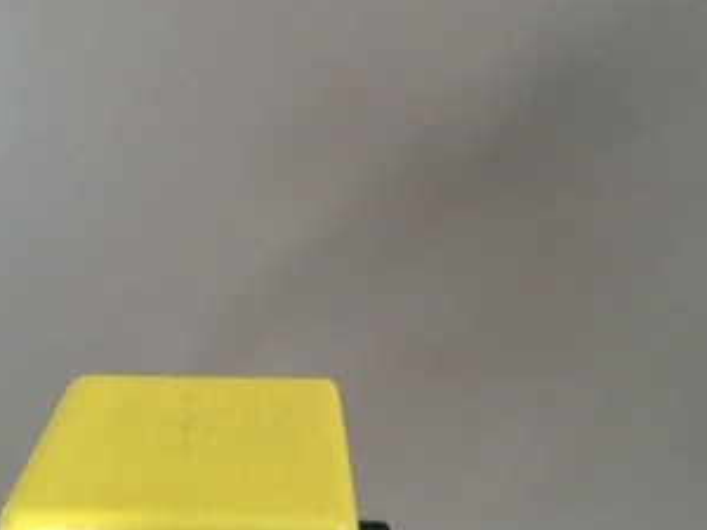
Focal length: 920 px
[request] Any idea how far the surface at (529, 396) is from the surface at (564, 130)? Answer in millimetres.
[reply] 151 mm.
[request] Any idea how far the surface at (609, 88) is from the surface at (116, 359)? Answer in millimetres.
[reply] 302 mm.
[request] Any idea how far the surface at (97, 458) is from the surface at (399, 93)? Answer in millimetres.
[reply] 367 mm.
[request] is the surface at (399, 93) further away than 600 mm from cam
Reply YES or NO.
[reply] NO.
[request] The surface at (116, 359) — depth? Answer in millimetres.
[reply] 482 mm.
